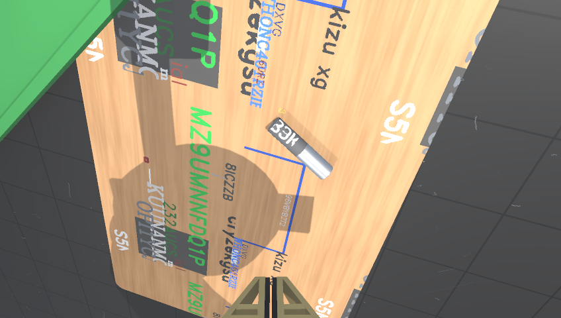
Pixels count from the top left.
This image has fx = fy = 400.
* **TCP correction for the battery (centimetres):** right: 1.7, up: 0.8
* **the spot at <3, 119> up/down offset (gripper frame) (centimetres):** up: 0.5
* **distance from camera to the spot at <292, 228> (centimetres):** 28.0
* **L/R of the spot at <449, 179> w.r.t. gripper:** right
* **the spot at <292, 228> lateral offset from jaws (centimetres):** right: 1.4
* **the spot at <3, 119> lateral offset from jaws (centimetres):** left: 19.0
